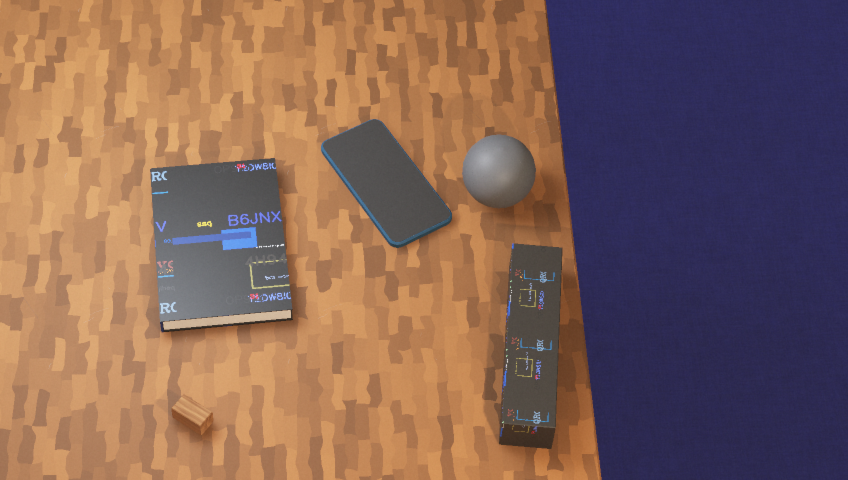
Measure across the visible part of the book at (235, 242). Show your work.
True size ≈ 11.8 cm
Endpoints: (155, 250), (283, 238)
Size in the image = √((283 - 155)² + (250 - 238)²) = 129 px
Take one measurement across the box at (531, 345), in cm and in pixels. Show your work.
True size ≈ 4.7 cm
Endpoints: (505, 344), (558, 347)
Size in the image = √((558 - 505)² + (347 - 344)²) = 53 px
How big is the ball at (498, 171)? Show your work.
True size ≈ 6.9 cm
Endpoints: (462, 171), (535, 171)
Size in the image = 535 - 462 = 73 px
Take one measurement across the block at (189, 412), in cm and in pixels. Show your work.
True size ≈ 3.6 cm
Endpoints: (175, 404), (209, 425)
Size in the image = √((209 - 175)² + (425 - 404)²) = 40 px
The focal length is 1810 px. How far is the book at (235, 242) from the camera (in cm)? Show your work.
Distance = focal length · true size / size in the image = 1810 · 11.8 / 129 = 165.6 cm
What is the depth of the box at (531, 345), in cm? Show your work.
Distance = focal length · true size / size in the image = 1810 · 4.7 / 53 = 160.5 cm
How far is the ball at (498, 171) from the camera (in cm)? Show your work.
Distance = focal length · true size / size in the image = 1810 · 6.9 / 73 = 171.1 cm
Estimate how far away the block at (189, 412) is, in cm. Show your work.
Distance = focal length · true size / size in the image = 1810 · 3.6 / 40 = 162.9 cm
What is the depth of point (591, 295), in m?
2.56
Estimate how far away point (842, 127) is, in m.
2.75
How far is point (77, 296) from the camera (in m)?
1.66
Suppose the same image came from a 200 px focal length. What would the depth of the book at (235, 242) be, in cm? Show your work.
Distance = focal length · true size / size in the image = 200 · 11.8 / 129 = 18.3 cm
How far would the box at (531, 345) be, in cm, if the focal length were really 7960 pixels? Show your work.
Distance = focal length · true size / size in the image = 7960 · 4.7 / 53 = 705.9 cm
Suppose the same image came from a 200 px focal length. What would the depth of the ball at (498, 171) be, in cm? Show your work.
Distance = focal length · true size / size in the image = 200 · 6.9 / 73 = 18.9 cm
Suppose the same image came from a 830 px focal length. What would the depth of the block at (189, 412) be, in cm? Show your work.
Distance = focal length · true size / size in the image = 830 · 3.6 / 40 = 74.7 cm
